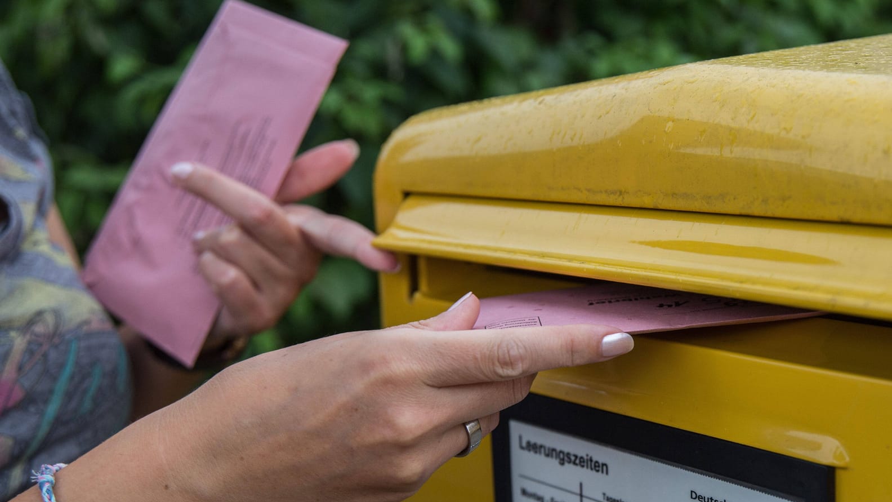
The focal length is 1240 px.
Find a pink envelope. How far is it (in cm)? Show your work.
Pixel: (626, 309)
Edges: (480, 309), (821, 312)
Apparent span = √((821 - 480)² + (312 - 309)²) = 341 px
Physical span ≈ 12.9 cm
Depth = focal length × physical span / apparent span = 1240 × 12.9 / 341 = 46.9 cm
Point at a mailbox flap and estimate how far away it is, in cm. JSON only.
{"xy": [737, 254], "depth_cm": 42.7}
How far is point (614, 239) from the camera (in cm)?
46.8
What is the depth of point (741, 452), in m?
0.441
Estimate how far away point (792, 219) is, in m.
0.421
